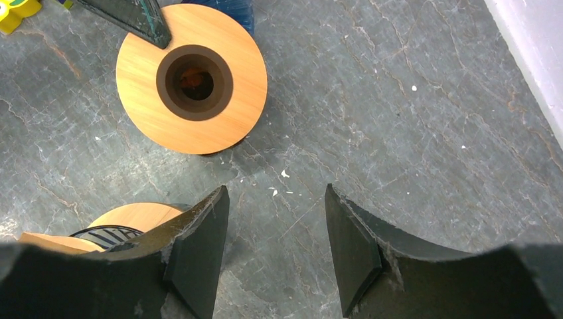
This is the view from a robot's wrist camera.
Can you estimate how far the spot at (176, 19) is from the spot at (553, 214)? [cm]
~48.4 cm.
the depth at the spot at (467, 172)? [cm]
~36.2 cm.
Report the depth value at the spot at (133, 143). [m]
~0.342 m.
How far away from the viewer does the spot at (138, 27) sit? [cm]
~20.9 cm.
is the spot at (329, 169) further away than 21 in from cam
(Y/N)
N.
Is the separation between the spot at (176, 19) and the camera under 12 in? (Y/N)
Y.
